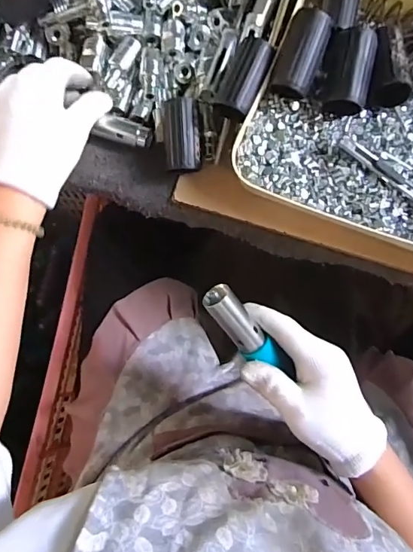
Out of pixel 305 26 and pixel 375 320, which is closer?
pixel 305 26

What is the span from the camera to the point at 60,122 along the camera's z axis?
36.7 cm

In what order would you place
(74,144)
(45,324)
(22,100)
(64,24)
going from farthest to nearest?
1. (45,324)
2. (64,24)
3. (74,144)
4. (22,100)

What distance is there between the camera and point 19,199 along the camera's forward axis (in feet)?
1.153

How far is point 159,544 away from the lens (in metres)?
0.247

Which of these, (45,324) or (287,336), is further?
(45,324)

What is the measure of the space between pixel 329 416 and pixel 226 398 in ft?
0.618

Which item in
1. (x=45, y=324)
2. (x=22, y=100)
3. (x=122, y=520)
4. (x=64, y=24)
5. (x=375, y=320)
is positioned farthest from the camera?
(x=375, y=320)

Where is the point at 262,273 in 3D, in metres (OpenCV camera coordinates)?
(0.137, -0.005, 1.048)

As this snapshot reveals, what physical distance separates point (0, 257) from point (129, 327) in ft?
0.719

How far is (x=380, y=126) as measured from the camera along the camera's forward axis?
0.378 m

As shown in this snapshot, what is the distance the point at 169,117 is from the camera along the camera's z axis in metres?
0.380

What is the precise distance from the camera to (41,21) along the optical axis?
0.407 m

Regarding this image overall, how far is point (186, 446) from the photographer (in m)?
0.411

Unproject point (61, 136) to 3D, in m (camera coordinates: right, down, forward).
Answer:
(-0.124, -0.119, 0.368)

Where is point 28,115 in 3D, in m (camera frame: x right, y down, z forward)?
(-0.143, -0.129, 0.347)

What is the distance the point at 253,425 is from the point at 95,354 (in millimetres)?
211

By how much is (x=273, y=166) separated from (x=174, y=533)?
0.280 meters

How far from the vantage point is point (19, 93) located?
339mm

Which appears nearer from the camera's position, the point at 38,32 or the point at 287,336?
the point at 287,336

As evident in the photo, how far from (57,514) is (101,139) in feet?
1.045

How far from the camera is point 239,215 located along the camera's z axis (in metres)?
0.402

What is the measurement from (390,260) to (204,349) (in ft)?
0.871
